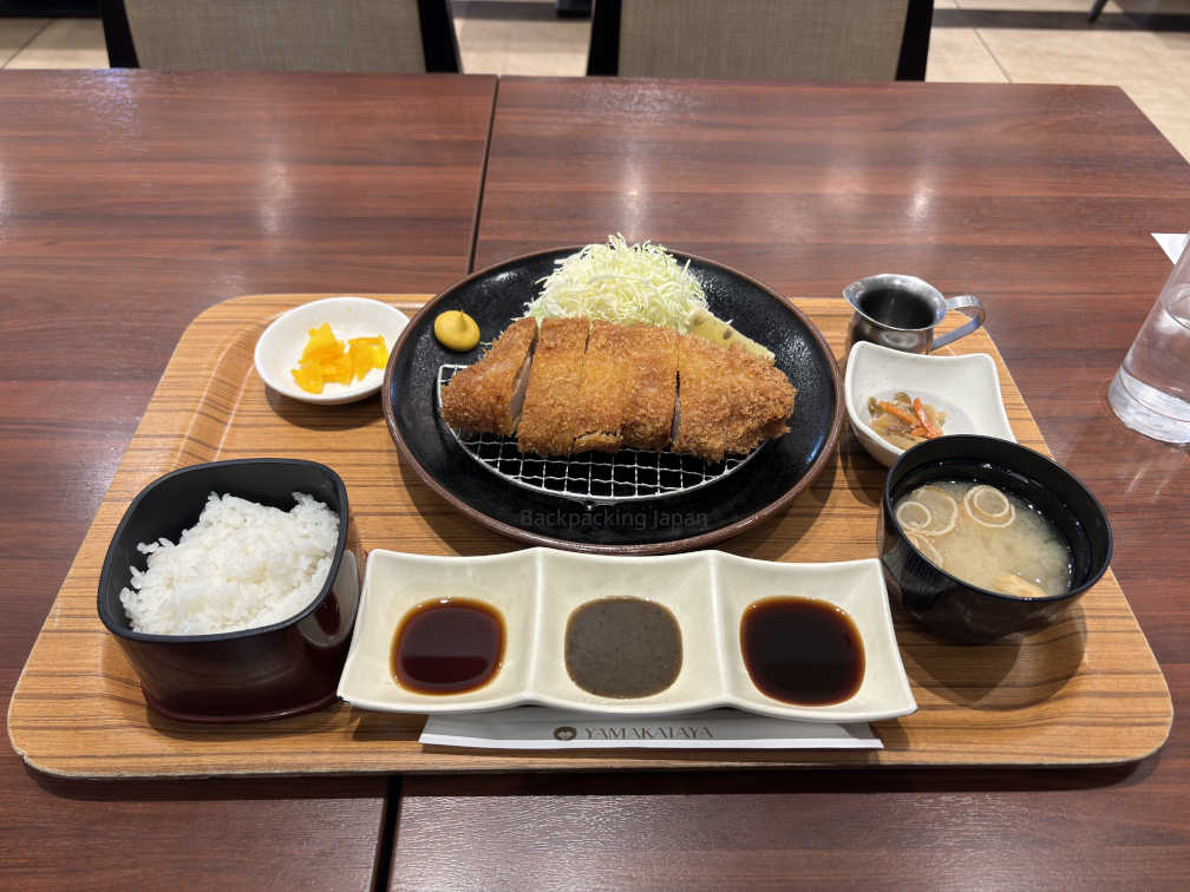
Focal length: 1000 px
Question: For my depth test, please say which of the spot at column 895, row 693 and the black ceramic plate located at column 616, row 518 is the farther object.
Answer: black ceramic plate located at column 616, row 518

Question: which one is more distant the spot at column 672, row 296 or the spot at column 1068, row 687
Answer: spot at column 672, row 296

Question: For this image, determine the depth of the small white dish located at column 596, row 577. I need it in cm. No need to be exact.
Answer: 44

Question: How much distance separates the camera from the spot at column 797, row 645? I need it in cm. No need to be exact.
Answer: 42

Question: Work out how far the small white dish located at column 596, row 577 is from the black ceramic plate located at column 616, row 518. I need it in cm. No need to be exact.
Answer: 5

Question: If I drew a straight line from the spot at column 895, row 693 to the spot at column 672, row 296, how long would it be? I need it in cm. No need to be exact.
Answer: 28

